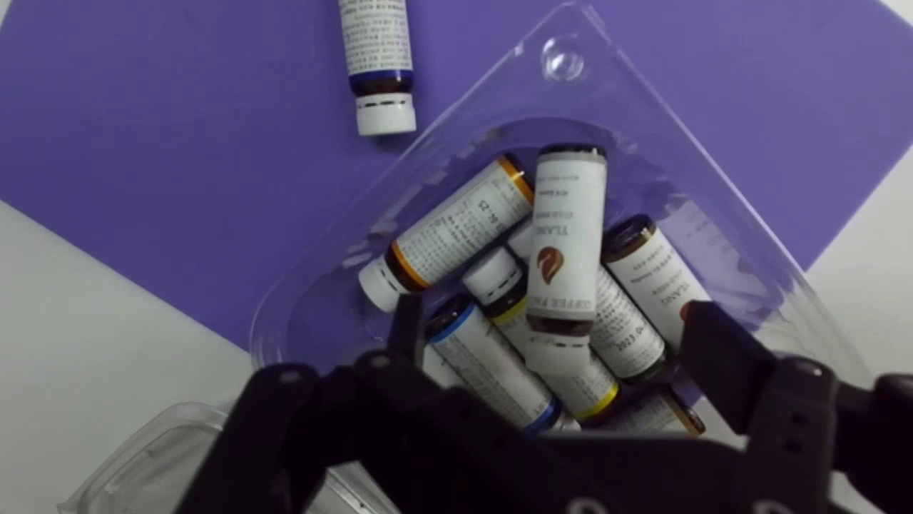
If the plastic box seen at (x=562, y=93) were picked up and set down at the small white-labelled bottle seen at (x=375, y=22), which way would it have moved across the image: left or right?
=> left
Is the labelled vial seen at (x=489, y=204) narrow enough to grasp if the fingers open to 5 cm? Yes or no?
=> yes
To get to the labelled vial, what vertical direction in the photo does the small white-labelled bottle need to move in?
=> down
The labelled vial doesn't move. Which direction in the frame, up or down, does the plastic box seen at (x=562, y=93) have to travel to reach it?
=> down
